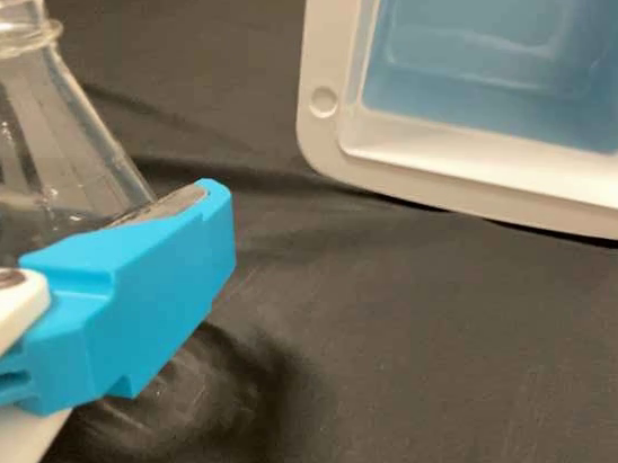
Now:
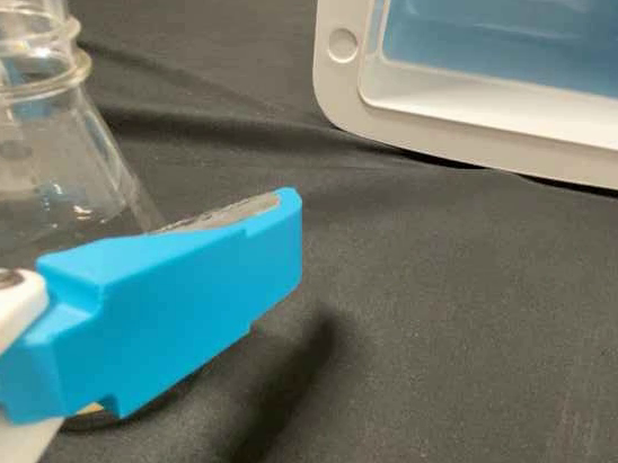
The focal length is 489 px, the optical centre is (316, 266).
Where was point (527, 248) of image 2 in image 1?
[485, 287]
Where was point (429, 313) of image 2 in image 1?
[393, 347]
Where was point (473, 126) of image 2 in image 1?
[440, 174]
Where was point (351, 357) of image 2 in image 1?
[321, 387]
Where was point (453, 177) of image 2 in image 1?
[423, 219]
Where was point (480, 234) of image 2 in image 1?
[444, 274]
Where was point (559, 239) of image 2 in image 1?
[515, 279]
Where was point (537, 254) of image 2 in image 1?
[494, 292]
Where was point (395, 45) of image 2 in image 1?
[374, 95]
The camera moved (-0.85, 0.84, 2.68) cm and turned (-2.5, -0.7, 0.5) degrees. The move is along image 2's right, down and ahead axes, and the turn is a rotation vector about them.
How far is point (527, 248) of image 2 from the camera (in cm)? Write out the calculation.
Match in image 1: (485, 287)
Lens distortion: small
Without the rotation = (485, 287) rotated by (2.5, 0.7, -0.5) degrees = (492, 264)
Parallax in x = 492 − 527 = -35 px
Pixels from centre = 492 − 316 = 176 px
Depth = (focal length × move right − pixels from centre × move ahead) ÷ parallax = (489 × (-0.85) − 176 × 2.68) ÷ (-35) = (-415.65 − 471.68) ÷ (-35) = -887.33 ÷ (-35) = 25.4 cm
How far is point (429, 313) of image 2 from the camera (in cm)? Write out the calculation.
Match in image 1: (393, 347)
Lens distortion: small
Without the rotation = (393, 347) rotated by (2.5, 0.7, -0.5) degrees = (399, 325)
Parallax in x = 399 − 429 = -30 px
Pixels from centre = 399 − 316 = 83 px
Depth = (focal length × move right − pixels from centre × move ahead) ÷ parallax = (489 × (-0.85) − 83 × 2.68) ÷ (-30) = (-415.65 − 222.44) ÷ (-30) = -638.09 ÷ (-30) = 21.3 cm
